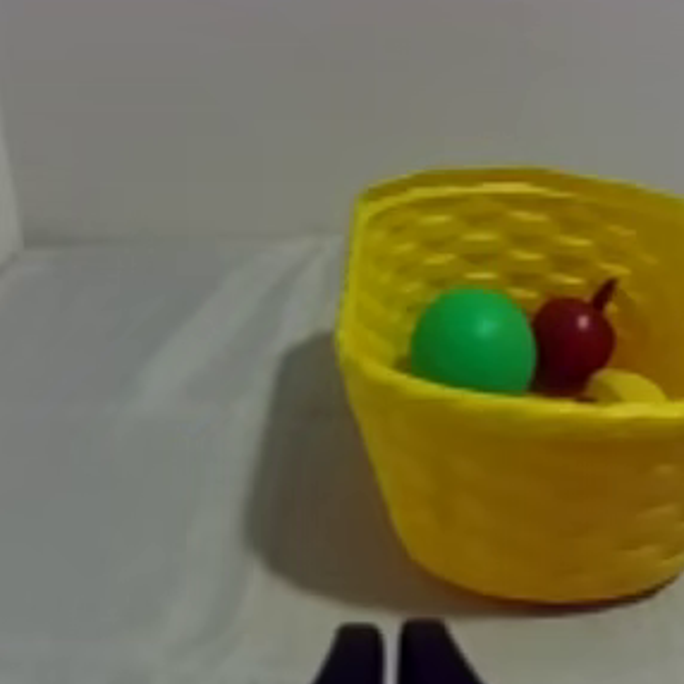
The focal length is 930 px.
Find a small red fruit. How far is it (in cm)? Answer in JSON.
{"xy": [570, 338], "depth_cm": 48.8}
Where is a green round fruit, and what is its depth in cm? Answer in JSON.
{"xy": [474, 343], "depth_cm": 46.0}
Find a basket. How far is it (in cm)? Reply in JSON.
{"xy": [570, 498], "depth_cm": 33.9}
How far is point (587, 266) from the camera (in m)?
0.511
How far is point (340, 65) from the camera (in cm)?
63.9
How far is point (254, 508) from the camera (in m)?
0.447
